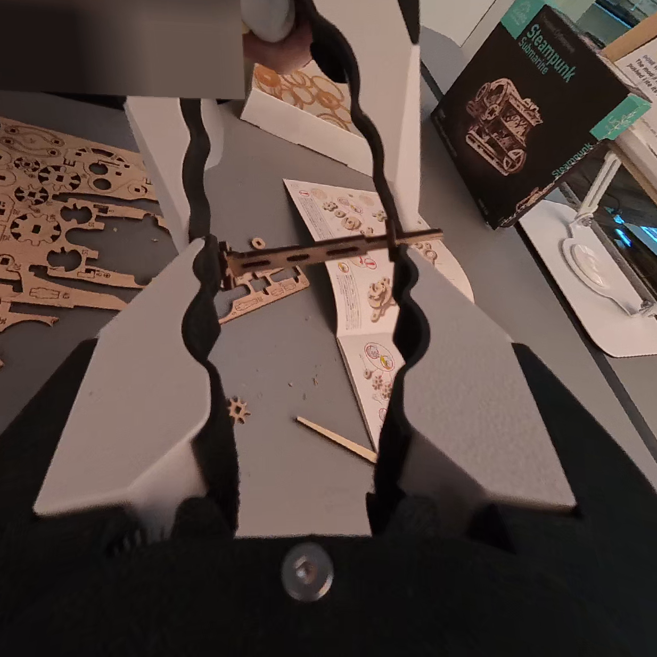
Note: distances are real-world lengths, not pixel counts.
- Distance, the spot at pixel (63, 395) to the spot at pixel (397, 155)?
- 11.2 cm
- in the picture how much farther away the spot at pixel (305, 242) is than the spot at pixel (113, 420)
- 25.1 cm
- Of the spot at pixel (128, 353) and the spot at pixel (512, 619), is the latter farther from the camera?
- No
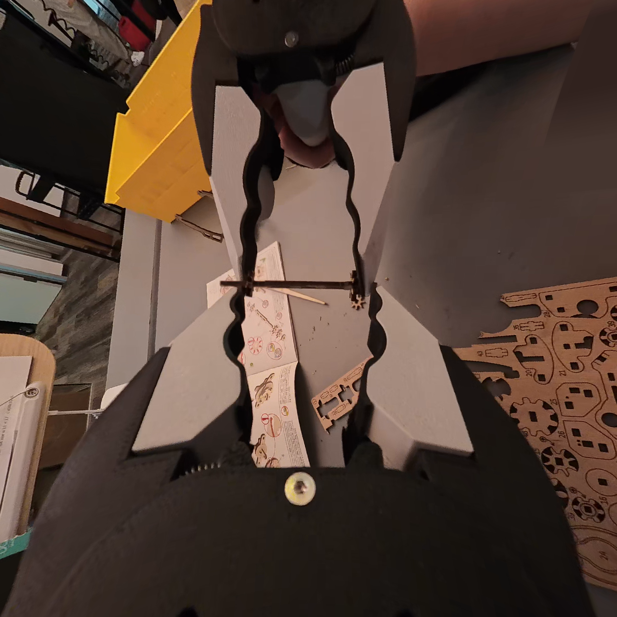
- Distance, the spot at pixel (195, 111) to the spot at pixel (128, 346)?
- 50.1 cm
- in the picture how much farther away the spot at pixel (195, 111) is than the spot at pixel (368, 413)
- 5.8 cm
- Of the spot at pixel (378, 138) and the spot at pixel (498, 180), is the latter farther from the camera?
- Yes
